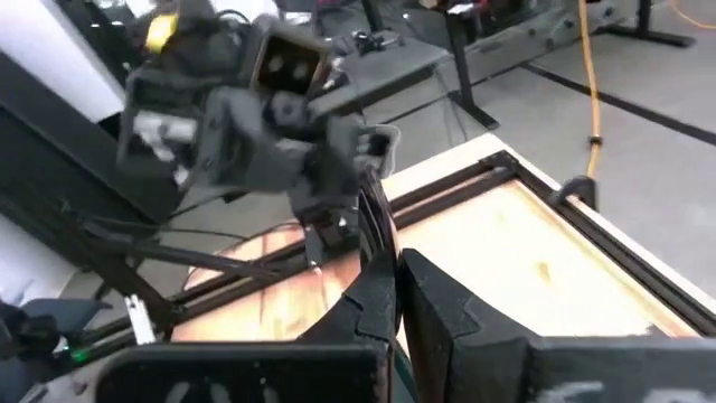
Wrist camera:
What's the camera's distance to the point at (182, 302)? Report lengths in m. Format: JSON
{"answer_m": 0.732}
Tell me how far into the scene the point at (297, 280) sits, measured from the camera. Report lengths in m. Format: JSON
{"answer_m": 0.688}
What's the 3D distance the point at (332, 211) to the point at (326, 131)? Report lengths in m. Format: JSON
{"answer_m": 0.428}
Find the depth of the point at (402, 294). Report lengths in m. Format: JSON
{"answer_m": 0.090}
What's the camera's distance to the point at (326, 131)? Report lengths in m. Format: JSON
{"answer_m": 0.256}
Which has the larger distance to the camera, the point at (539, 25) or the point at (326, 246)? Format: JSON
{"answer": "point at (539, 25)"}
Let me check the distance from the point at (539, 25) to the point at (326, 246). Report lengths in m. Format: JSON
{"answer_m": 3.638}
